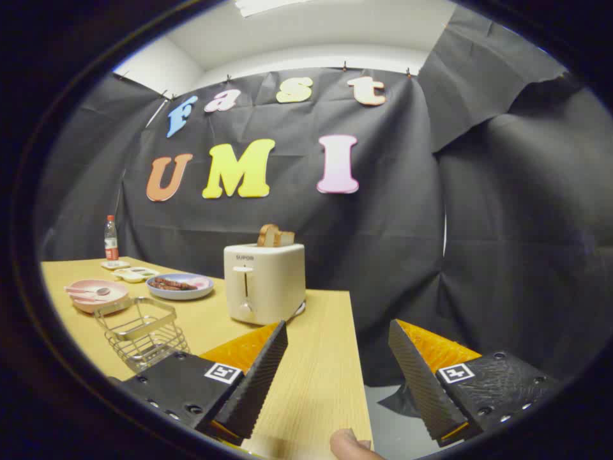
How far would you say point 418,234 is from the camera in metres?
0.71

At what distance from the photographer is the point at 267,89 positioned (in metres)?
0.92

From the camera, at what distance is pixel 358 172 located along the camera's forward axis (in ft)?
2.60

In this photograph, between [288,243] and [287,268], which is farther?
[288,243]

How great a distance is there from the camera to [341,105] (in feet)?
2.78

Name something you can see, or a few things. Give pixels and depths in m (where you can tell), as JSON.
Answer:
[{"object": "white toaster", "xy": [264, 284], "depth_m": 0.333}, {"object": "bottle", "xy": [112, 239]}, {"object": "wire cutlery holder", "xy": [141, 332]}, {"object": "pink plate", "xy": [98, 294]}, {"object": "small divided dish", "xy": [133, 273]}, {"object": "blue plate", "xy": [181, 285], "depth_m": 0.458}]

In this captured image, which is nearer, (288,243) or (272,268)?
(272,268)

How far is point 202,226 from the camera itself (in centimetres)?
86.2

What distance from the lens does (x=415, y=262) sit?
2.281ft

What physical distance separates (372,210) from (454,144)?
478 mm

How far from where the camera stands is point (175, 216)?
0.89 meters

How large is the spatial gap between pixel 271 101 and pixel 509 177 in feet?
3.79

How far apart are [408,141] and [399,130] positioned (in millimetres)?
85

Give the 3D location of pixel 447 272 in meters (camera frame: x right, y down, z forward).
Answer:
(0.524, 0.186, 0.630)

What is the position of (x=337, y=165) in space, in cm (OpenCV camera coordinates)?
(12.0, -31.0, 81.1)

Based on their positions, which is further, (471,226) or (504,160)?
(471,226)

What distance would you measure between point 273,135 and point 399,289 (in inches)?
37.50

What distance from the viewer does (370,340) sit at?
2.319 feet
